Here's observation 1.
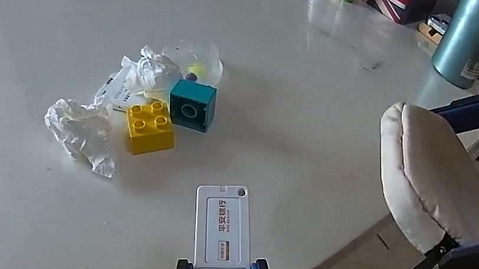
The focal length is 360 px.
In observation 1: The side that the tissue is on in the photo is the left.
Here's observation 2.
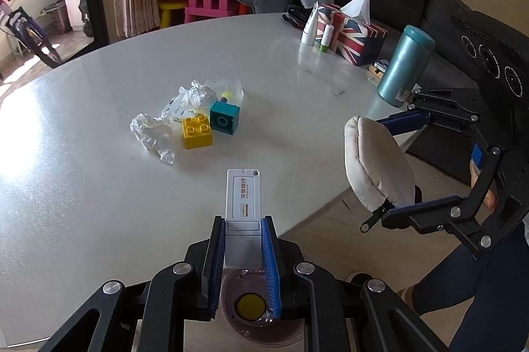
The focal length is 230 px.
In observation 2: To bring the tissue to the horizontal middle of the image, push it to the right.
